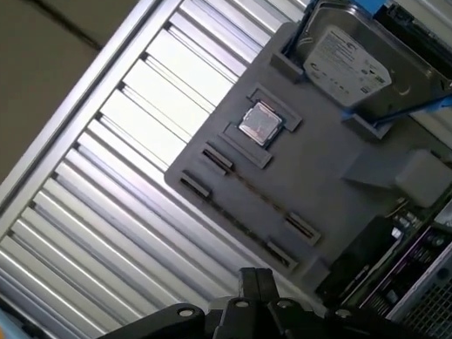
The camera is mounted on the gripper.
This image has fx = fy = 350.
The span of the processor chip from edge to edge is 0.03 m.
The processor chip appears at a camera distance of 0.34 m.
